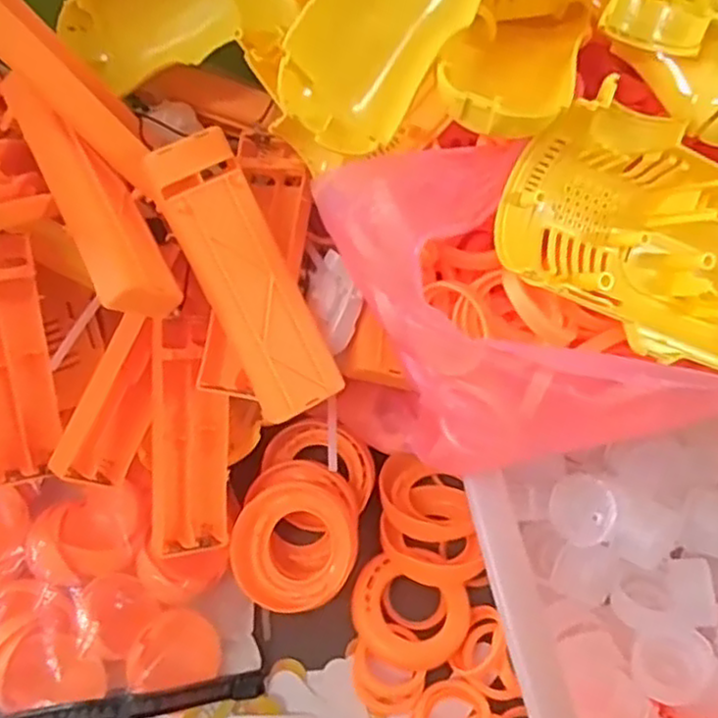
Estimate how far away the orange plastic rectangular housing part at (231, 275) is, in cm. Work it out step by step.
Endpoints: (176, 141), (312, 407)
Real size ≈ 11.3 cm
Apparent size = √((312 - 176)² + (407 - 141)²) = 299 px
Focal length ≈ 710 px
Distance = focal length · real size / apparent size = 710 · 11.3 / 299 = 26.8 cm
